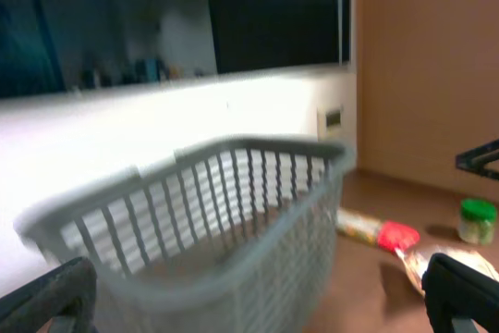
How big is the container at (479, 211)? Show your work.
True size: about 10.3 cm
Edges: (474, 244), (480, 199)
Size in the image = sqrt((480 - 474)^2 + (244 - 199)^2) = 45 px
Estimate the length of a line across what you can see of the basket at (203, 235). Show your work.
True size: about 40.0 cm
Edges: (20, 234), (334, 234)
Size in the image = 334 - 20 = 314 px
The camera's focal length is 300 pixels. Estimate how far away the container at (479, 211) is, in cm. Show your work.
Depth = focal length * true size / size in the image = 300 * 10.3 / 45 = 68.7 cm
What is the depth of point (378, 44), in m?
1.005
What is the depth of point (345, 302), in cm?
57.0
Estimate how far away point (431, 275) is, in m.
0.090
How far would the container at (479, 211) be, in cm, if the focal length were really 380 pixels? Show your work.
Depth = focal length * true size / size in the image = 380 * 10.3 / 45 = 87.0 cm
